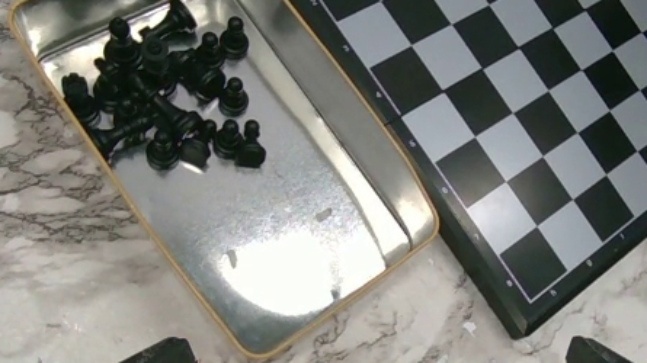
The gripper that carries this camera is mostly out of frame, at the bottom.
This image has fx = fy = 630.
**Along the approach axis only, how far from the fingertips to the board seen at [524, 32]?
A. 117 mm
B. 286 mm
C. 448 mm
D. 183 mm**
B.

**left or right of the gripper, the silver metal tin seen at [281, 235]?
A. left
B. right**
A.

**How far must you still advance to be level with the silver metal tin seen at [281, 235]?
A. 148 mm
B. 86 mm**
A.

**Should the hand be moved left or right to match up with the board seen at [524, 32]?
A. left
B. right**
B.

